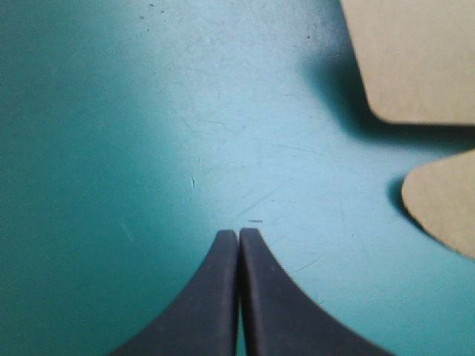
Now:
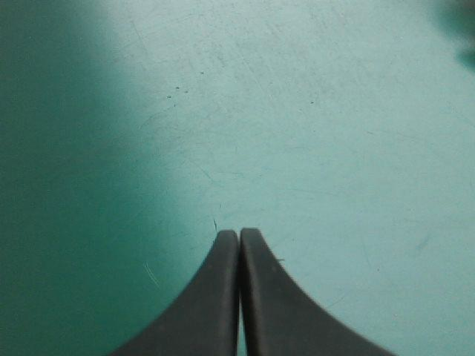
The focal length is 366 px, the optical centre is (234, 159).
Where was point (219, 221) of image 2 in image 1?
[197, 177]
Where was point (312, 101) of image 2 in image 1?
[308, 36]
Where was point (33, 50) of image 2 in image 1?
out of view
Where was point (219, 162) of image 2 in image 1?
[199, 108]
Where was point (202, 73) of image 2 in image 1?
out of view
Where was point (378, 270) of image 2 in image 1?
[352, 234]
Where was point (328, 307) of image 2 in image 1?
[300, 269]
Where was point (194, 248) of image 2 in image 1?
[170, 206]
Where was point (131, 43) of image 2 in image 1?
out of view
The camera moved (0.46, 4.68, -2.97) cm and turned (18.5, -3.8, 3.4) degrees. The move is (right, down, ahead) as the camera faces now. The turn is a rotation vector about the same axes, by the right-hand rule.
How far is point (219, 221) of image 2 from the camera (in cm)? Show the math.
Match in image 1: (197, 177)
Lens distortion: small
With the camera's turn undone = (197, 177) rotated by (-18.5, 3.8, -3.4) degrees = (225, 303)
Parallax in y = 303 − 221 = 82 px
Pixels from centre = 303 − 159 = 144 px
Depth = (focal length × move down − pixels from centre × move ahead) ÷ parallax = (366 × 4.68 − 144 × (-2.97)) ÷ 82 = (1712.88 − (-427.68)) ÷ 82 = 2140.56 ÷ 82 = 26.1 cm
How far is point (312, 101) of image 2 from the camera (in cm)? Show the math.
Match in image 1: (308, 36)
Lens distortion: small
With the camera's turn undone = (308, 36) rotated by (-18.5, 3.8, -3.4) degrees = (325, 153)
Parallax in y = 153 − 101 = 52 px
Pixels from centre = 153 − 159 = -6 px
Depth = (focal length × move down − pixels from centre × move ahead) ÷ parallax = (366 × 4.68 − (-6) × (-2.97)) ÷ 52 = (1712.88 − 17.82) ÷ 52 = 1695.06 ÷ 52 = 32.6 cm
